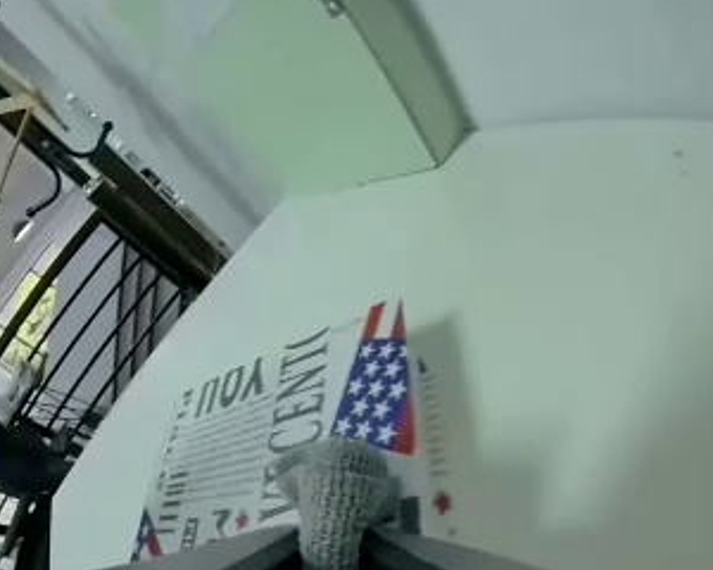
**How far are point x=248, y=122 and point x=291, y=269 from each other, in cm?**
roughly 18 cm

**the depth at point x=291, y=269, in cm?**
roughly 33 cm

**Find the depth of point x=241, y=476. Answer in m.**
roughly 0.14 m

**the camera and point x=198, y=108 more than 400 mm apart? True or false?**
true

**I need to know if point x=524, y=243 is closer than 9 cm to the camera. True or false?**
false

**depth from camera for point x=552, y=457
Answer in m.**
roughly 0.11 m

